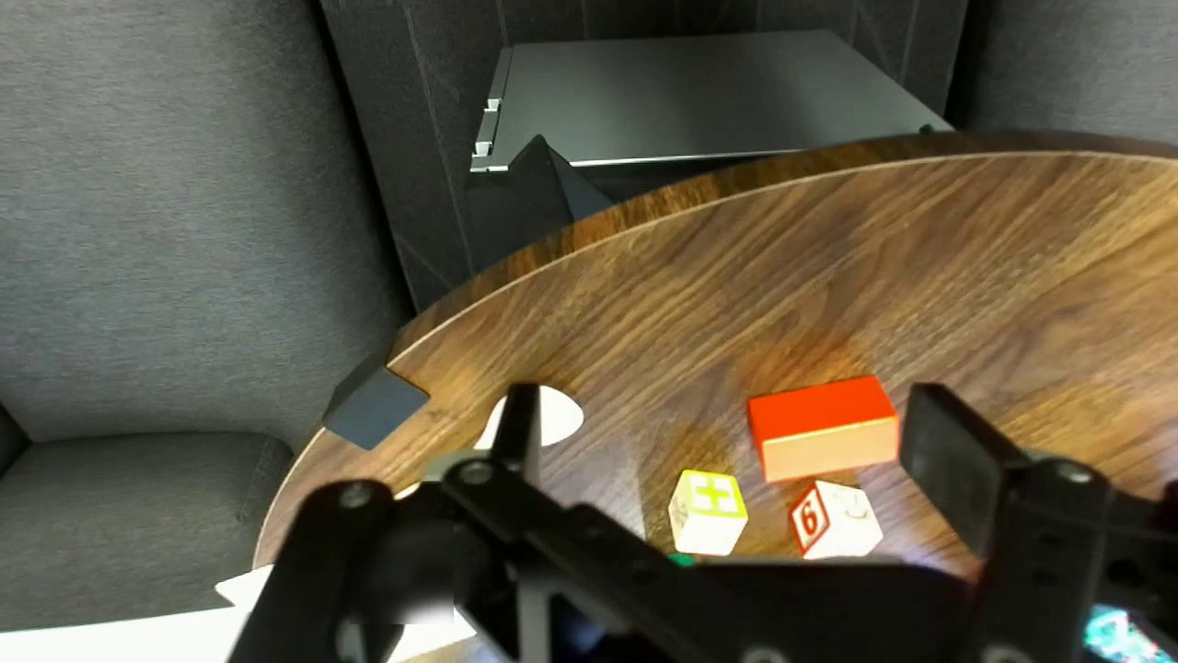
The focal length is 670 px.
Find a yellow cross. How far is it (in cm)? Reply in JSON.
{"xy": [707, 512], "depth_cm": 33.3}
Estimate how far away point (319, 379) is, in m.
1.153
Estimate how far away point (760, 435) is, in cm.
30.6
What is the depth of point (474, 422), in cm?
32.5
